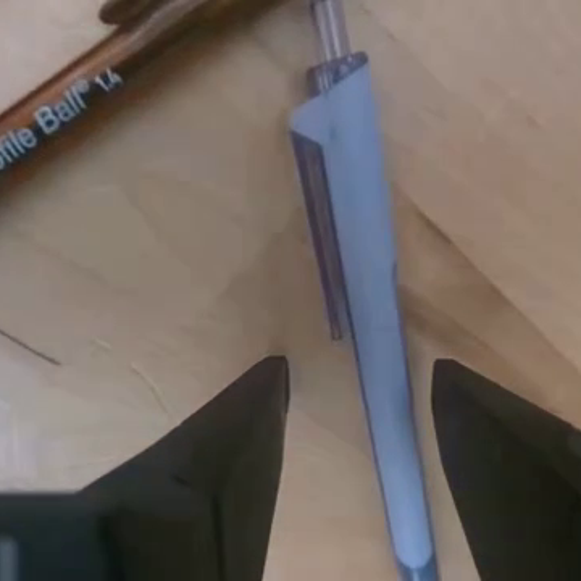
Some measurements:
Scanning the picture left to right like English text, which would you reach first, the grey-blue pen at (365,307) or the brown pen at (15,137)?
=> the brown pen
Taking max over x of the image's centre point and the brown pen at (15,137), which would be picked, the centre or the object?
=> the centre
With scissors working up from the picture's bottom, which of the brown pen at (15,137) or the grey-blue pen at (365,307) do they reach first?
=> the grey-blue pen
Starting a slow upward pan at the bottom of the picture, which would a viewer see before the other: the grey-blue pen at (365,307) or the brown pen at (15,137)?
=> the grey-blue pen
